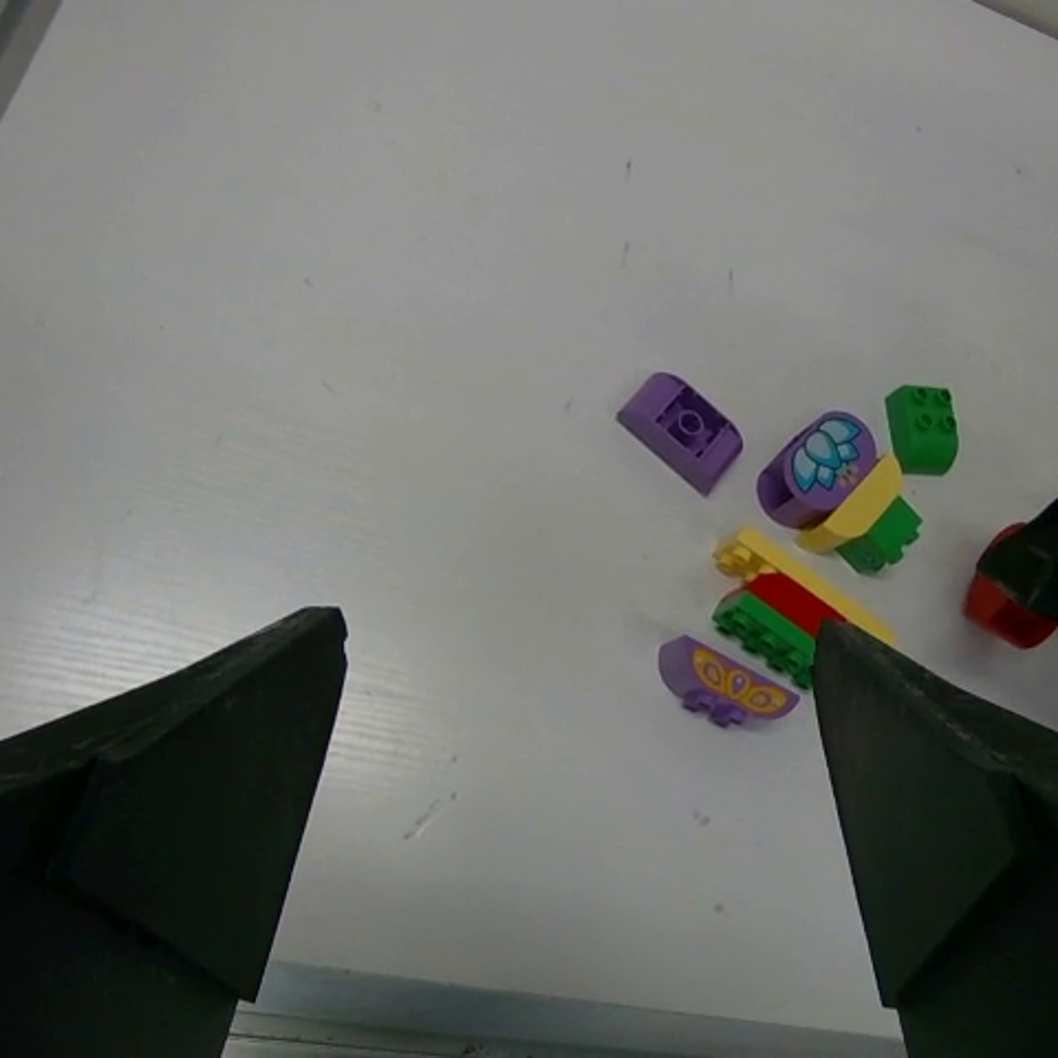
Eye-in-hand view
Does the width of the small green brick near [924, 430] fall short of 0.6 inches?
No.
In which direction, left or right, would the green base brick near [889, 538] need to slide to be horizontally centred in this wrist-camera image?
Left.
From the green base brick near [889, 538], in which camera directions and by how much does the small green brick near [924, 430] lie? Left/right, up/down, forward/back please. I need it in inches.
1.3 inches right, 2.4 inches up, 1.7 inches forward.
